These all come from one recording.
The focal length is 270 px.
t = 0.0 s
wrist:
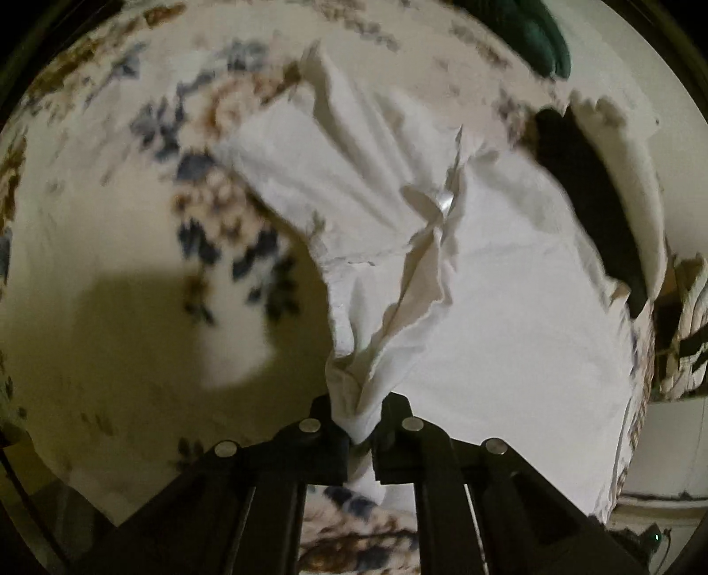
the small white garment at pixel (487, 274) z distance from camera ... 16.3 centimetres
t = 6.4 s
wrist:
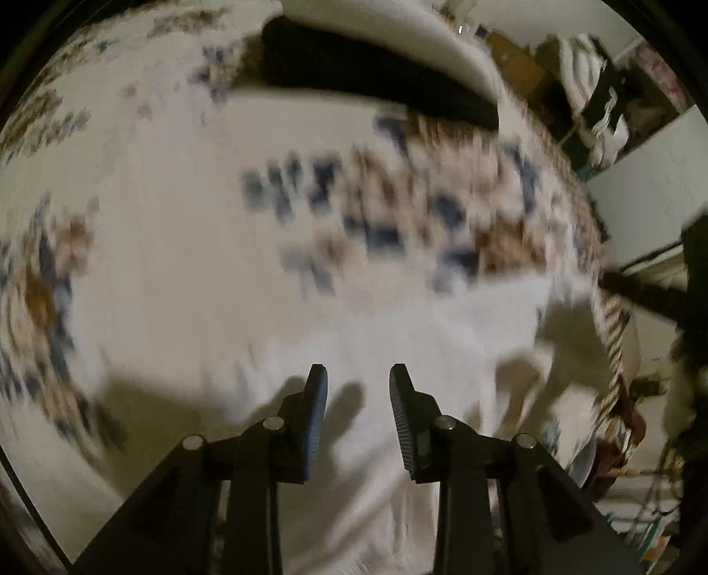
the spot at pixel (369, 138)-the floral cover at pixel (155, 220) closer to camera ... The floral cover at pixel (155, 220)
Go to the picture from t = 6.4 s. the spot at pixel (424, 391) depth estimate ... 17.5 centimetres
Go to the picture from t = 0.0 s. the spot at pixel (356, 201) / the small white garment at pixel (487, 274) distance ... 9.7 centimetres
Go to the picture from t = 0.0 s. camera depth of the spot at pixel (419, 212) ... 15.2 centimetres
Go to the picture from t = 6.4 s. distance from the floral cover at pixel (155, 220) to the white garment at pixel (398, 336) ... 18.9 centimetres
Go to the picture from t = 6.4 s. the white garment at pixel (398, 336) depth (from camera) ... 18.0 centimetres
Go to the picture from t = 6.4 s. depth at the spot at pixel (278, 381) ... 14.9 centimetres
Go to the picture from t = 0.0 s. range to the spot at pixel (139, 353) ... 9.8 centimetres
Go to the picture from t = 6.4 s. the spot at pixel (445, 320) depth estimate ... 19.5 centimetres
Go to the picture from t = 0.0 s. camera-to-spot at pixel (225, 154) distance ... 12.5 centimetres
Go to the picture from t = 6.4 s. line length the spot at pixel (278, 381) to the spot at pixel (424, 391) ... 9.8 centimetres
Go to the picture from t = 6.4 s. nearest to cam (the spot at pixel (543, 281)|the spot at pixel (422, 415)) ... The spot at pixel (422, 415)
